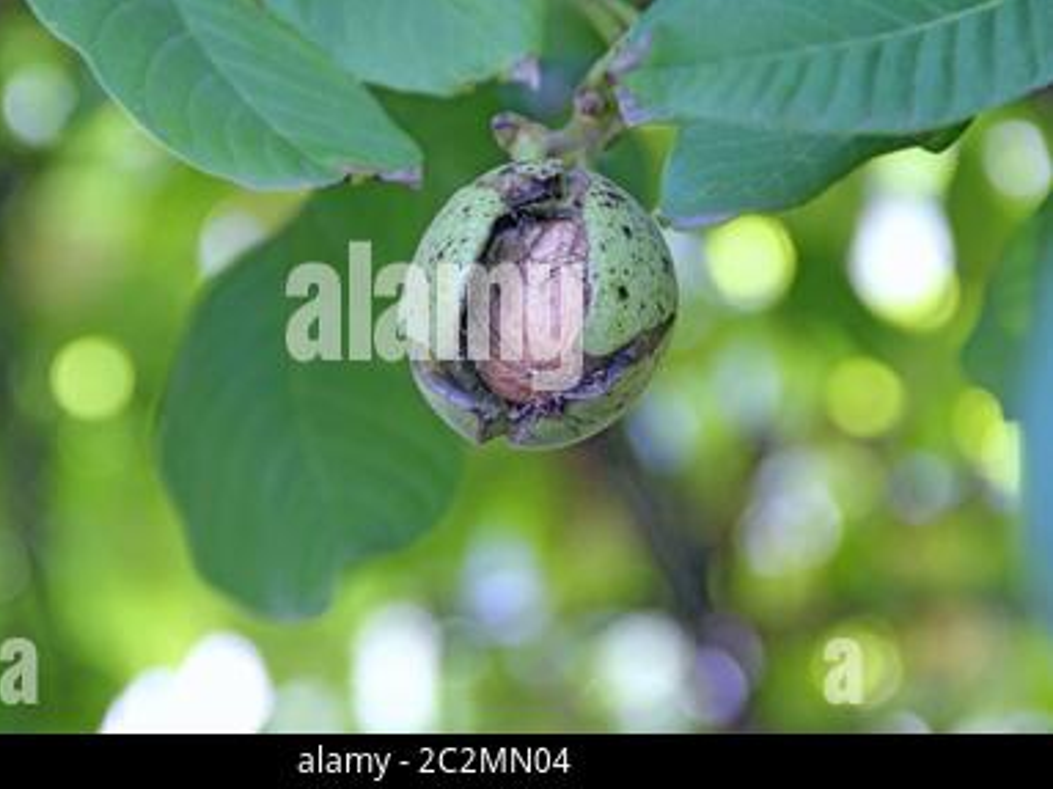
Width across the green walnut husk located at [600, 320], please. I'd put it at 4.7 cm.
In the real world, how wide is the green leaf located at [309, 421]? Just about 6.6 cm.
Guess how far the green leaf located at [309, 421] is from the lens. Its depth is about 74.1 cm.
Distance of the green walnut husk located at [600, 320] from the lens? Around 52.0 cm.
